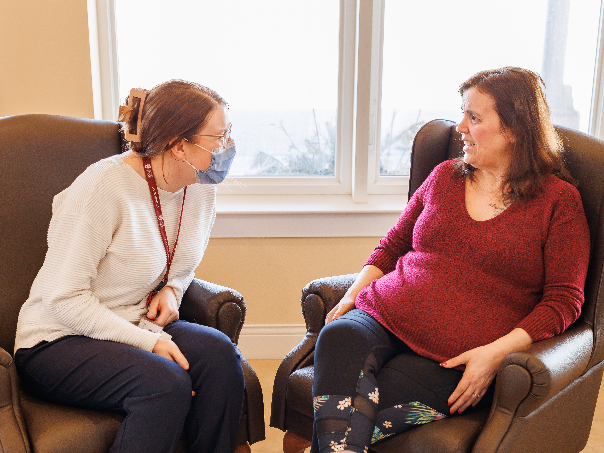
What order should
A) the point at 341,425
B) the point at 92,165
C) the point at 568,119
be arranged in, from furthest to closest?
the point at 568,119, the point at 92,165, the point at 341,425

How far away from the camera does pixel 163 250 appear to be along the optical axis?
1426 millimetres

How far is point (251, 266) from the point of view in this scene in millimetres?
2278

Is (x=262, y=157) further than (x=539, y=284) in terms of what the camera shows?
Yes

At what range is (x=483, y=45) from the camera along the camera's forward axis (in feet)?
7.41

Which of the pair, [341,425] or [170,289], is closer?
[341,425]

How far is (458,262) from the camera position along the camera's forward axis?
1348 millimetres

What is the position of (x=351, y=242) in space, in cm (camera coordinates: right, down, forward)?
(23, 7, 226)

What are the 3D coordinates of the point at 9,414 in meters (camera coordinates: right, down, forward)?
(-0.63, 0.41, 1.10)

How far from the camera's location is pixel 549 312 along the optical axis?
121 cm

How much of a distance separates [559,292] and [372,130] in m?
1.26

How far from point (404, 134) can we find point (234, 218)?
35.1 inches

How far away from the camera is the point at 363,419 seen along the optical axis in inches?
45.0

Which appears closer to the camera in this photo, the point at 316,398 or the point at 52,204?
the point at 316,398

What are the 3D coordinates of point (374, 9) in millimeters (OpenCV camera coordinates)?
(317, -946, 2172)

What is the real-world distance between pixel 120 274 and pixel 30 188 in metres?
0.45

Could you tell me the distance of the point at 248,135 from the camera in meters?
2.36

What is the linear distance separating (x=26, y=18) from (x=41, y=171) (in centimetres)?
80

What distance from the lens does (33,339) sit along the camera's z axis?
1280mm

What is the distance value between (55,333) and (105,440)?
0.30 meters

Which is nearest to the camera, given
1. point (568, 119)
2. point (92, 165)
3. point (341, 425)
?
point (341, 425)

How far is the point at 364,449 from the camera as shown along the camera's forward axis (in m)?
1.12

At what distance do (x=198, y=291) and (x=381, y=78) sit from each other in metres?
1.32
